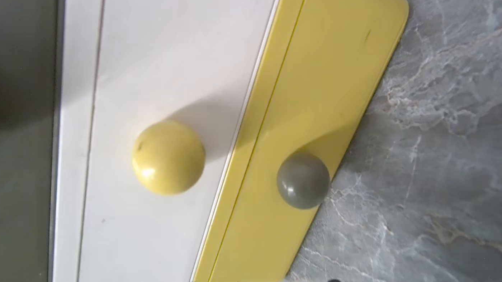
Input: Let's figure out how wide the grey knob at x=302, y=181 is. A rough figure will do. Spell it out.
Output: Three centimetres
Input: Guess how far the mustard bottom tier at x=317, y=100 is from the lens. A rough figure will do. Spell it out.
Output: Thirteen centimetres
